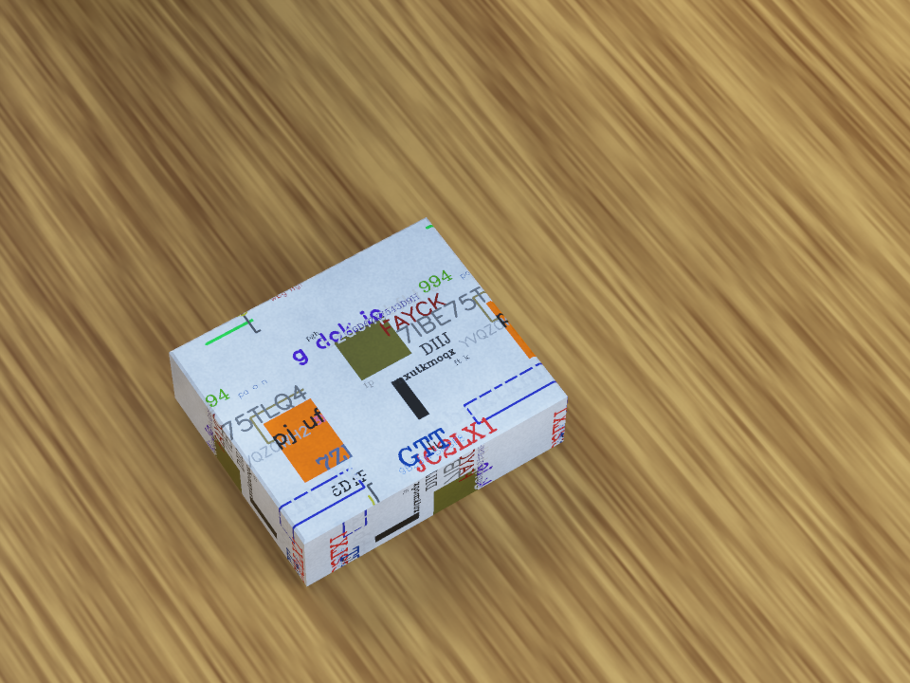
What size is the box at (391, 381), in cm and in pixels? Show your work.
True size ≈ 9.0 cm
Edge pixels: (228, 474), (505, 317)
Size in the image = √((505 - 228)² + (474 - 317)²) = 318 px
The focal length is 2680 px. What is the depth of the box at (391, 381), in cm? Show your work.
Depth = focal length · true size / size in the image = 2680 · 9.0 / 318 = 75.8 cm
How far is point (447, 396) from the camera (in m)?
0.74
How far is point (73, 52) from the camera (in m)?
0.84
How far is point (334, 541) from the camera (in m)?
0.73
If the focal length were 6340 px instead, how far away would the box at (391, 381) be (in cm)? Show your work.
Depth = focal length · true size / size in the image = 6340 · 9.0 / 318 = 179.4 cm
